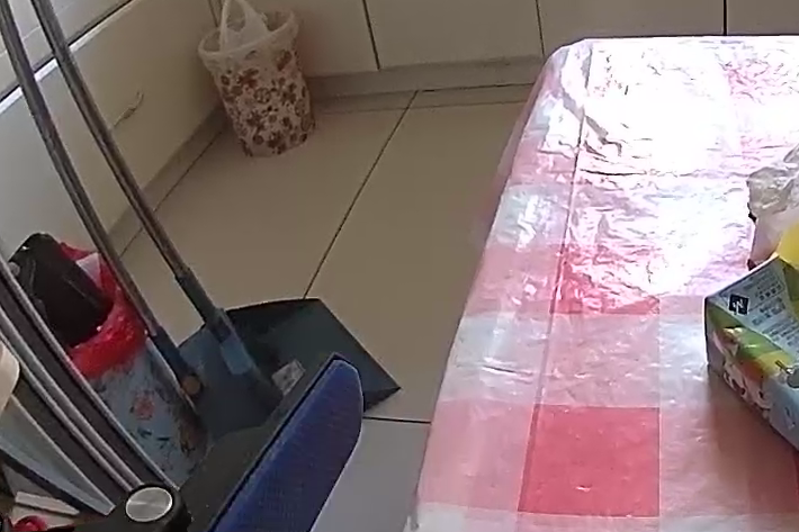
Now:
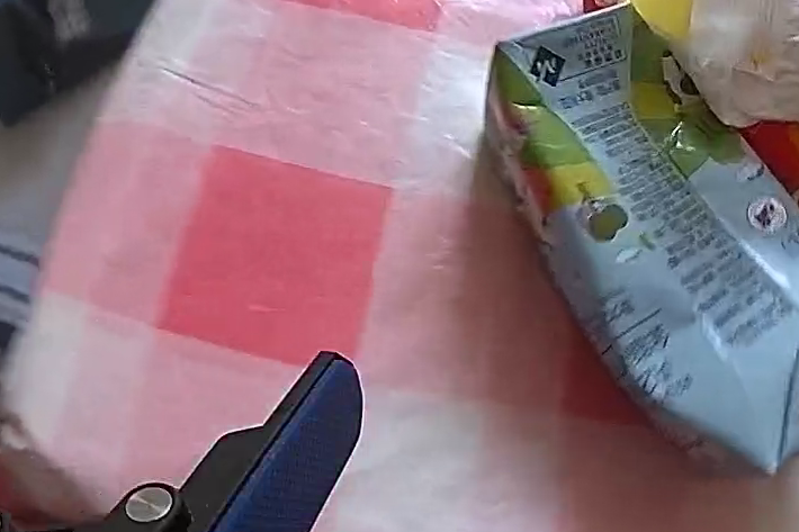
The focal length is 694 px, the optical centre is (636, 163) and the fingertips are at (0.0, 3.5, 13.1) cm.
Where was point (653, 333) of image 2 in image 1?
out of view
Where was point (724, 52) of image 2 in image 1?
out of view
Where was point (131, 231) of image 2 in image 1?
[485, 460]
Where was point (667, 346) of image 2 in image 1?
out of view
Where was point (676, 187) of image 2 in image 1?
out of view
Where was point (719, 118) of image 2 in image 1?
out of view
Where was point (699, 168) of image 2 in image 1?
out of view
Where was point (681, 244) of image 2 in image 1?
out of view
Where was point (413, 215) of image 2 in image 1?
[676, 420]
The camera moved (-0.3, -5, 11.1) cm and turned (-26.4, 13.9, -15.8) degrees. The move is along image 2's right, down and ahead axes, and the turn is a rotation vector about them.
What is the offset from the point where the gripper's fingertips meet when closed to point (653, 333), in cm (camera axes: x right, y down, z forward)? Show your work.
Match in image 1: out of view, so can't triangulate
Estimated depth ≈ 16.0 cm
Right of the camera = (x - centre x) · depth / focal length = (653 - 636) · 16.0 / 694 = 0.4 cm
Down from the camera = (y - centre y) · depth / focal length = (333 - 163) · 16.0 / 694 = 3.9 cm
From the fingertips = (right, down, depth) - fingertips = (0.4, 3.9, 16.0) - (0.0, 3.5, 13.1) = (0.4, 0.4, 2.9) cm
Between the fingers? no
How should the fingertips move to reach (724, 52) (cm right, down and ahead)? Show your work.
Match in image 1: out of view, so can't triangulate
Estimated depth ≈ 18.3 cm
Right of the camera = (x - centre x) · depth / focal length = (724 - 636) · 18.3 / 694 = 2.3 cm
Down from the camera = (y - centre y) · depth / focal length = (52 - 163) · 18.3 / 694 = -2.9 cm
From the fingertips = (right, down, depth) - fingertips = (2.3, -2.9, 18.3) - (0.0, 3.5, 13.1) = (2.3, -6.4, 5.2) cm
Between the fingers? no
